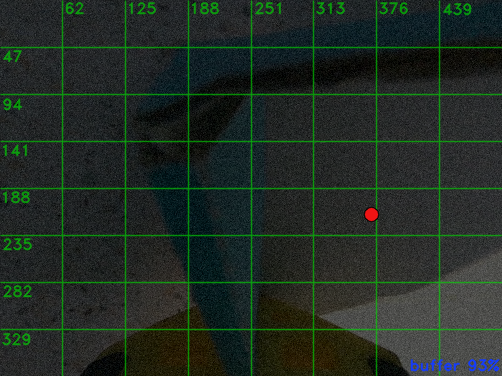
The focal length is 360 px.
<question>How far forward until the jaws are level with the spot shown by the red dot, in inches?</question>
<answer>0.9</answer>
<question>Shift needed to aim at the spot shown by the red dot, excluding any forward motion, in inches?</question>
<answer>right: 1.4 / up: 0.7</answer>
